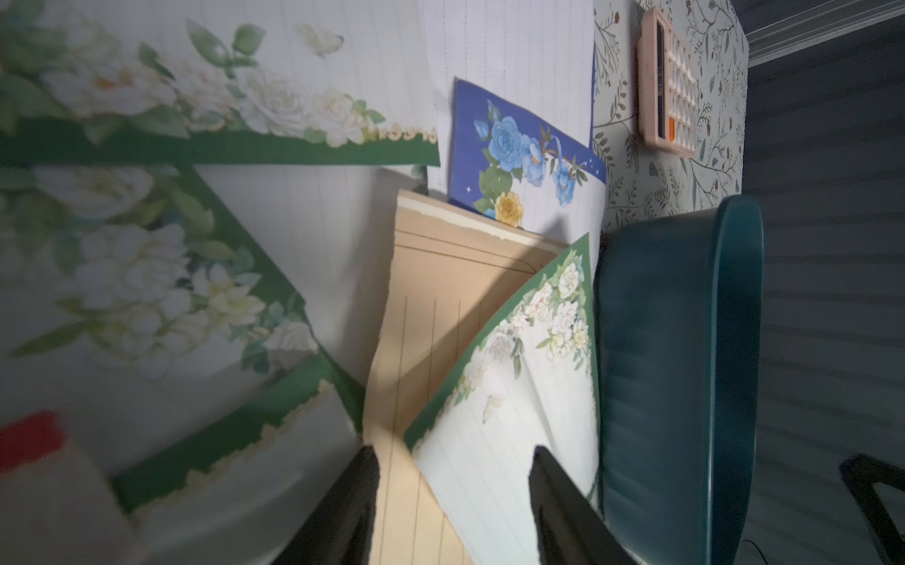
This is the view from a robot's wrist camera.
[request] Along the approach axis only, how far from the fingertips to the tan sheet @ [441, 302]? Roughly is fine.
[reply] Approximately 4 cm.
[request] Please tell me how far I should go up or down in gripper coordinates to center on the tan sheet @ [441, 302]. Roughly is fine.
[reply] 3 cm up.
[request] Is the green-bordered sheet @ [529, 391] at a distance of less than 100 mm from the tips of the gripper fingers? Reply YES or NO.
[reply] YES
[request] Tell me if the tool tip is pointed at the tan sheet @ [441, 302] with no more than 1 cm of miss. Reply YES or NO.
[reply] NO
